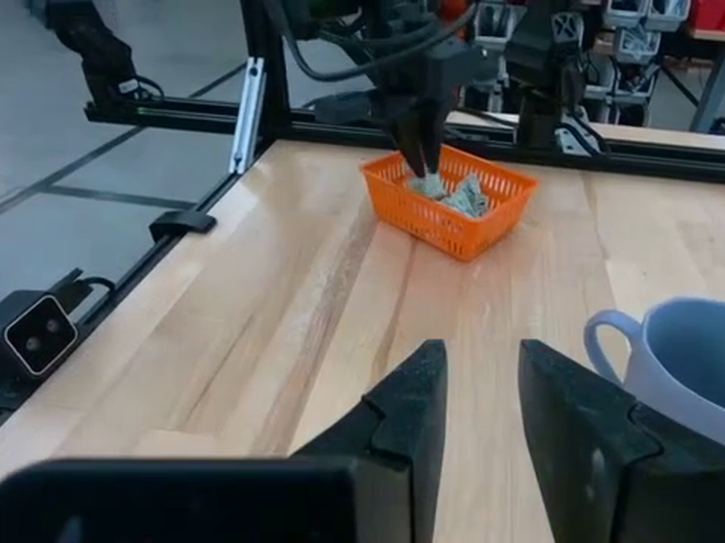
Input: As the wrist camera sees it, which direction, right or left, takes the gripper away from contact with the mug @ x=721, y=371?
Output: Left.
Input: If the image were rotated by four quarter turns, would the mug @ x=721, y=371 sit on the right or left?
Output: Right.
